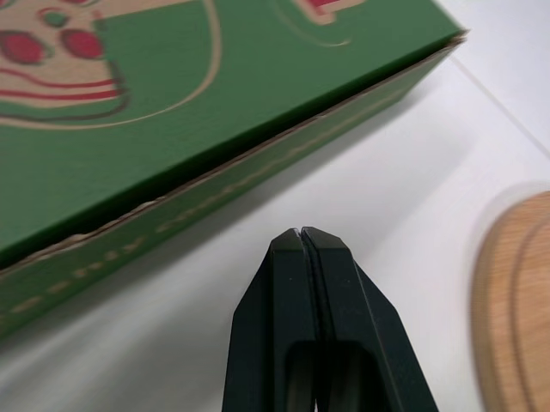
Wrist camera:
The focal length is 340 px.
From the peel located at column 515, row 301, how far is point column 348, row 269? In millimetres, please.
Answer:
131 millimetres
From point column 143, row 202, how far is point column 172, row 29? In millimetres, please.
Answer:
54 millimetres
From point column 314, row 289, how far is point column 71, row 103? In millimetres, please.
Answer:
75 millimetres
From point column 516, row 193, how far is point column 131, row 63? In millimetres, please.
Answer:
205 millimetres
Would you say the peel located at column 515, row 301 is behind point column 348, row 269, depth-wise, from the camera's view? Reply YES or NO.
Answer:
YES
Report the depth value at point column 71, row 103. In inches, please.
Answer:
3.3 inches
